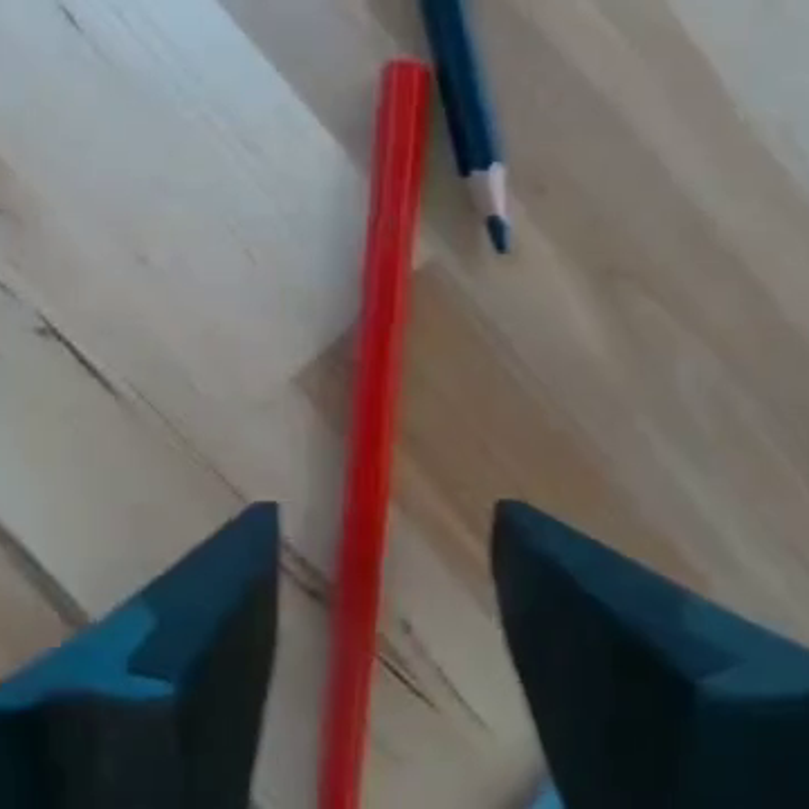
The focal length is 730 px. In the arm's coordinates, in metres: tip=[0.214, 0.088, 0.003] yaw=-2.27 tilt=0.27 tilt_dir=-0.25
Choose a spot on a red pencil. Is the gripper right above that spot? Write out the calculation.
Red pencil: pixel (369, 428)
Spot straight below the gripper: (399, 511)
Error right in the image ≈ -0.004 m
Error up in the image ≈ 0.015 m
Image right, in the arm's axes = (cos(yaw), sin(yaw)) = (cos(-2.27), sin(-2.27)) = (-0.644, -0.765)
Image up, in the arm's axes = (-sin(yaw), cos(yaw)) = (0.765, -0.644)
Move = error right × image right + error up × image up = -0.004 × (-0.644, -0.765) + 0.015 × (0.765, -0.644) = (0.014, -0.007) m
Target = tip + move = (0.214, 0.088) + (0.014, -0.007) = (0.228, 0.081) m
Distance to move = √(0.014² + (-0.007)²) = 0.016 m
Lined up (within 0.02 m)? 0.016 < 0.02, so yes
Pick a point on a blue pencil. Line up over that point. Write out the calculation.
Blue pencil: pixel (464, 102)
Spot straight below the gripper: (399, 511)
Error right in the image ≈ 0.009 m
Error up in the image ≈ 0.065 m
Image right, in the arm's axes = (cos(yaw), sin(yaw)) = (cos(-2.27), sin(-2.27)) = (-0.644, -0.765)
Image up, in the arm's axes = (-sin(yaw), cos(yaw)) = (0.765, -0.644)
Move = error right × image right + error up × image up = 0.009 × (-0.644, -0.765) + 0.065 × (0.765, -0.644) = (0.044, -0.049) m
Target = tip + move = (0.214, 0.088) + (0.044, -0.049) = (0.258, 0.039) m
Distance to move = √(0.044² + (-0.049)²) = 0.066 m
Already lined up (within 0.02 m)? 0.066 ≥ 0.02, so no
